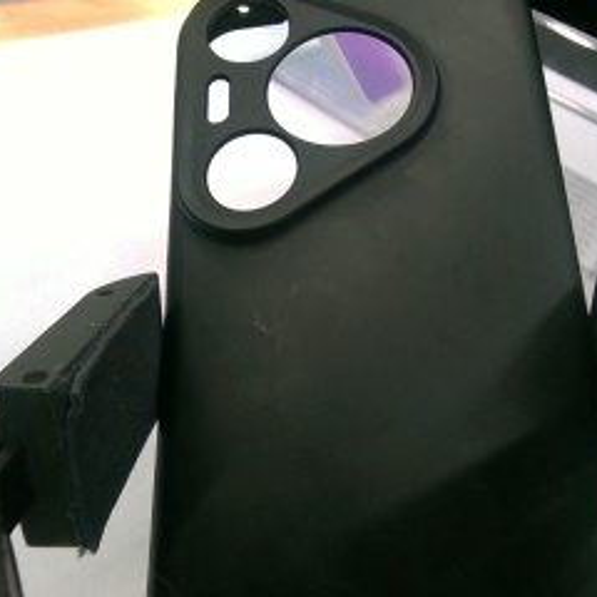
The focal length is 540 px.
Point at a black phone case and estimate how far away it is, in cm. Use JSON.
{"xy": [386, 463], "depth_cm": 7.8}
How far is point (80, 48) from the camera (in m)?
0.333
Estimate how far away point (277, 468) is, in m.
0.078
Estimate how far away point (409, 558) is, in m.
0.074
